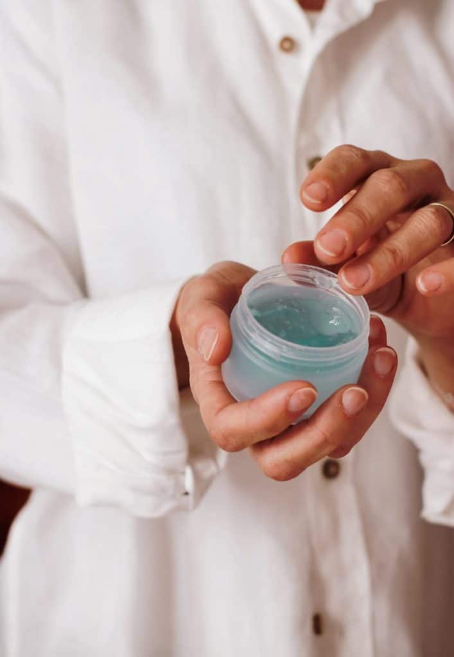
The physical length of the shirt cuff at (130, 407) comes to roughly 116 mm.
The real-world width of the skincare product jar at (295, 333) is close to 71 mm.
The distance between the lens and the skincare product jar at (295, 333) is 440 mm.
